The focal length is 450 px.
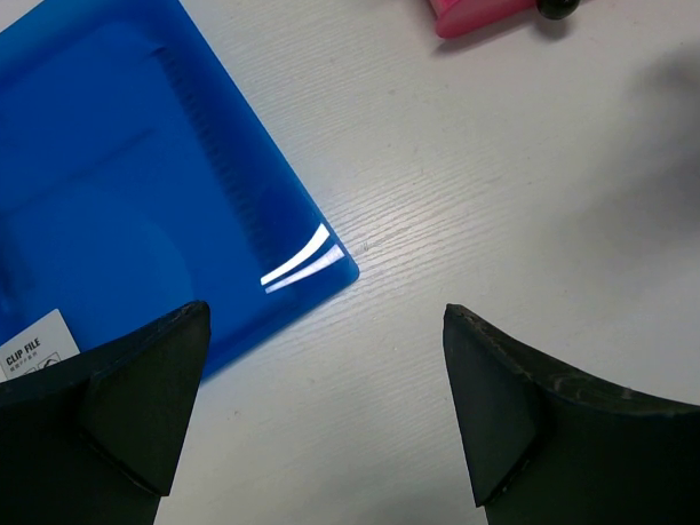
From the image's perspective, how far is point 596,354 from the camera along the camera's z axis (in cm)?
29.2

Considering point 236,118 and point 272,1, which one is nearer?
point 236,118

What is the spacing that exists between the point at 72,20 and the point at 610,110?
0.415 meters

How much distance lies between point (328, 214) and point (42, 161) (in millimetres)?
222

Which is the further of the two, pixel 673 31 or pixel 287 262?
pixel 673 31

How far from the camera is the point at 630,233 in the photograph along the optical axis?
0.306 m

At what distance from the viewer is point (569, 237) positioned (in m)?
0.309

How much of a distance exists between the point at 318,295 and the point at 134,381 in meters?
0.211

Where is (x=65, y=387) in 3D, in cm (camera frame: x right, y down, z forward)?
(-5.0, 2.2, 7.7)

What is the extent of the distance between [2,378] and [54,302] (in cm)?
6.4

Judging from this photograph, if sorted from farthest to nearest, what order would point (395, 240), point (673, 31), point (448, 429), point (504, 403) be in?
point (673, 31)
point (395, 240)
point (448, 429)
point (504, 403)

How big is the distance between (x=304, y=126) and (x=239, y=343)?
0.547 ft

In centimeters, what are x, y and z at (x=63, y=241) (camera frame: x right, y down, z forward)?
(-20.8, -1.5, 31.8)

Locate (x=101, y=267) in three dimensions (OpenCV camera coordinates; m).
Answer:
(-0.176, 0.003, 0.312)

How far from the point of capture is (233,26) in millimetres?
360

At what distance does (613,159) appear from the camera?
1.043 feet

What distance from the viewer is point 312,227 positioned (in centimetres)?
31.1

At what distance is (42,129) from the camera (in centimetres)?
33.6

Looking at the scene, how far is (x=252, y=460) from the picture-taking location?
291mm

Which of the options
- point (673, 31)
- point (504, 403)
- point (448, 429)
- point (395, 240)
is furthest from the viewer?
point (673, 31)

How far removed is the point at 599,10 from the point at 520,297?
9.15 inches

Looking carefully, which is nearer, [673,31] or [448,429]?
[448,429]

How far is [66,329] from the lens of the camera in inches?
11.87
